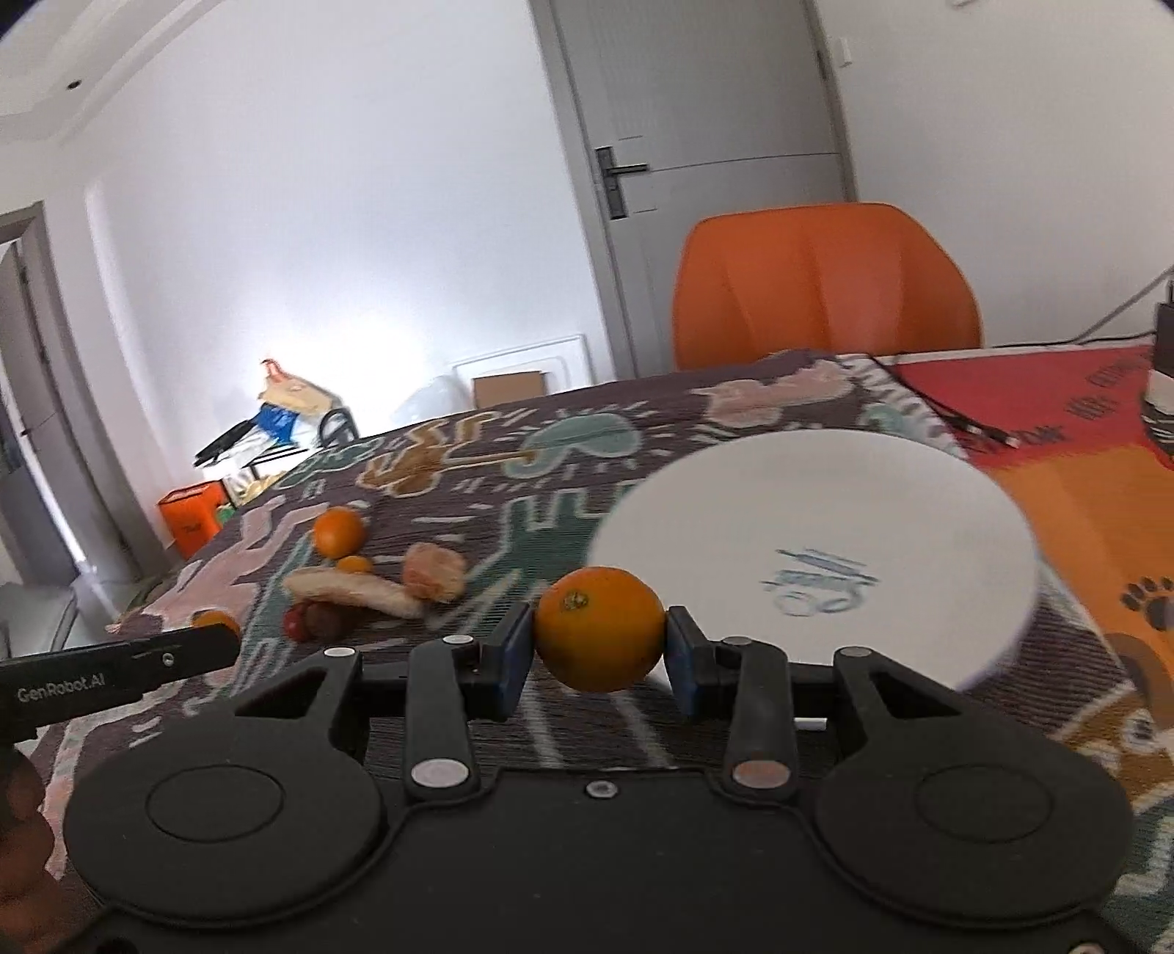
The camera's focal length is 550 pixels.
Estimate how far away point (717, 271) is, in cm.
73.1
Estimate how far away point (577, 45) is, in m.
1.276
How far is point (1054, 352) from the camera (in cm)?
45.1
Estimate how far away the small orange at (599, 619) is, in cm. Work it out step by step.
Actual span ≈ 3.0 cm
Opposite edges: (599, 567), (599, 692)
Apparent span = 692 − 567 = 125 px
Distance from the camera = focal length × actual span ÷ apparent span = 550 × 3.0 ÷ 125 = 13.2 cm
